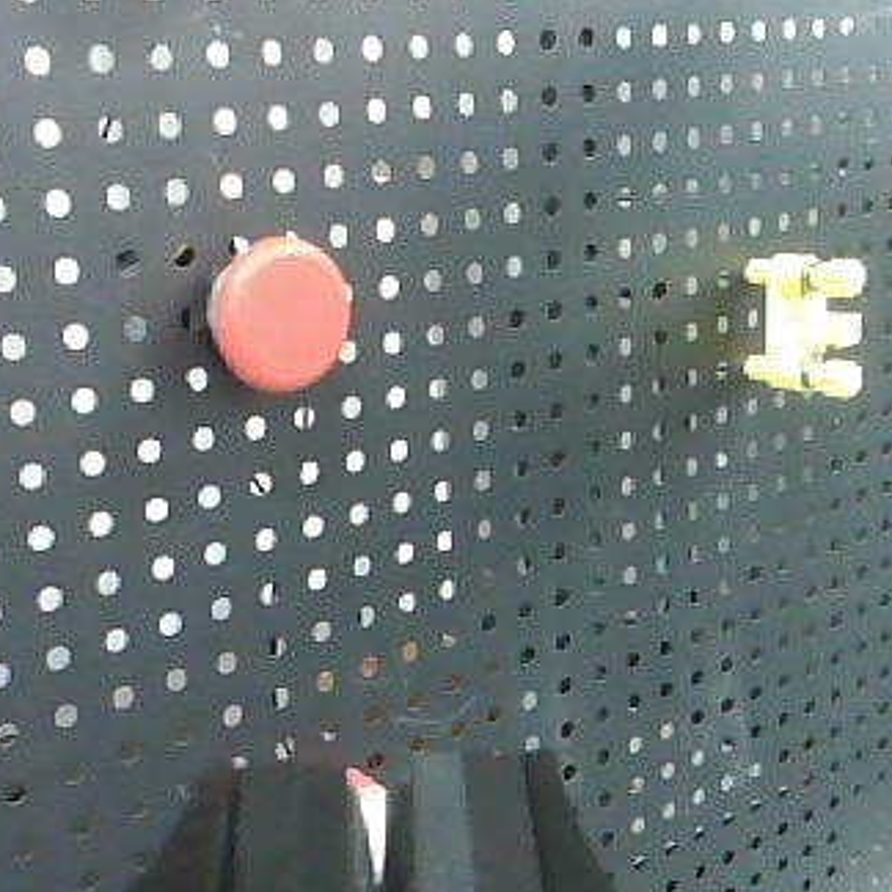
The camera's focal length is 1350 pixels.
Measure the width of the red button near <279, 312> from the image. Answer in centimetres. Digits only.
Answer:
3.8
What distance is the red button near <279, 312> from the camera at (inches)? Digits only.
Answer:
13.0
